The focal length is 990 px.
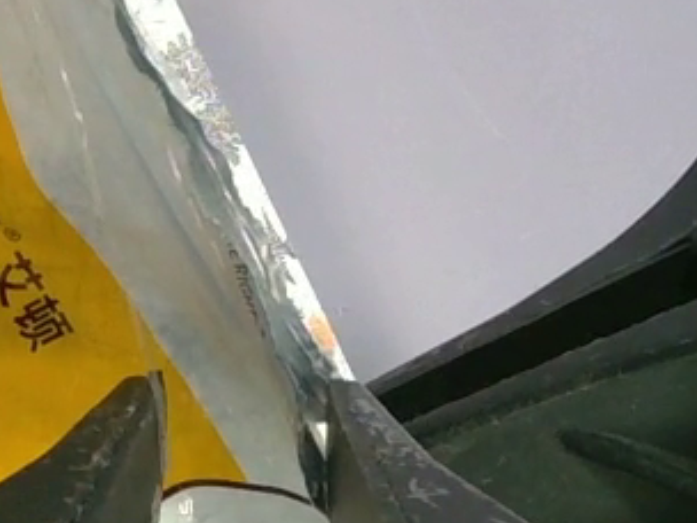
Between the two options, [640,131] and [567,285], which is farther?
[640,131]

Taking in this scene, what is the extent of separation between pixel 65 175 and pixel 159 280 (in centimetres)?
2.0

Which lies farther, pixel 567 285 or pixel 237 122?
pixel 237 122

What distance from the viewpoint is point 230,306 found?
0.459ft

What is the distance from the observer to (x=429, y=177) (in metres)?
0.67

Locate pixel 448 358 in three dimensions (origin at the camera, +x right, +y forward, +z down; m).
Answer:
(0.017, 0.179, 0.017)

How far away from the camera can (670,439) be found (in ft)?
0.54

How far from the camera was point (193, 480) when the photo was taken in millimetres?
161

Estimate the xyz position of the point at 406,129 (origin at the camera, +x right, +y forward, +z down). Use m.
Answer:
(0.036, 0.652, -0.086)

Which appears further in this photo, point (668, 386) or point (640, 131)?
point (640, 131)

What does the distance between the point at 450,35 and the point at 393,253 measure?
0.16 m

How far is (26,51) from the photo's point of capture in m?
0.13

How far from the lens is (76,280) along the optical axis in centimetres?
15.3

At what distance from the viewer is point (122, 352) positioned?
0.512 feet

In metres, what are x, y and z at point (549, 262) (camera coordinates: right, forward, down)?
(0.131, 0.672, 0.001)

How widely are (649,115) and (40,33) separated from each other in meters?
0.53

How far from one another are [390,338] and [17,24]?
63.0cm

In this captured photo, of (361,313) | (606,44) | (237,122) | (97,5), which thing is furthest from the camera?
(361,313)

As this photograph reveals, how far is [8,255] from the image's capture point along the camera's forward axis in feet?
0.49

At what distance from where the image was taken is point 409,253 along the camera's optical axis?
701 millimetres

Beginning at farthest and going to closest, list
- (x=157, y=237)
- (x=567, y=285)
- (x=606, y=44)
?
(x=606, y=44)
(x=567, y=285)
(x=157, y=237)

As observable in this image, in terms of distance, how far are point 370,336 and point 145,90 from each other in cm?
63.6

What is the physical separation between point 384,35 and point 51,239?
1.633 ft
